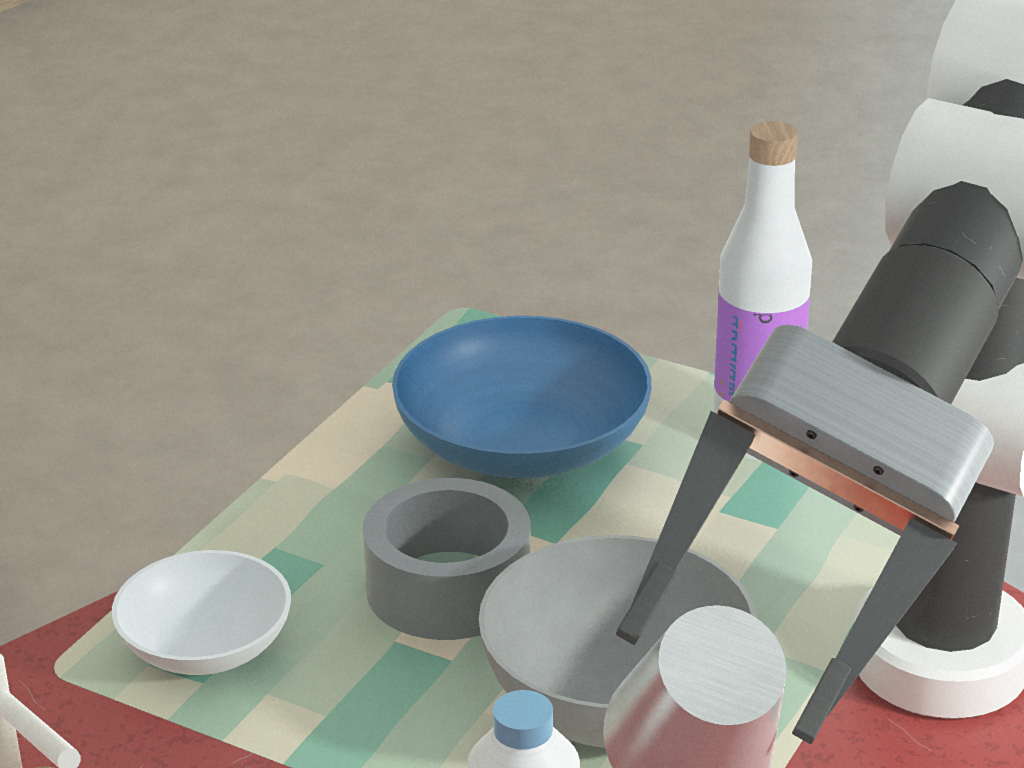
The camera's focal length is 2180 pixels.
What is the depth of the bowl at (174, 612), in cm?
128.3
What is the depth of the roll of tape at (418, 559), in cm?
132.2
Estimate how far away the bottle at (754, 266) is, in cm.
141.3
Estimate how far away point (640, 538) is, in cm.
129.9
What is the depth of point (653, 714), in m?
0.912
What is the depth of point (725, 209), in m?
3.183
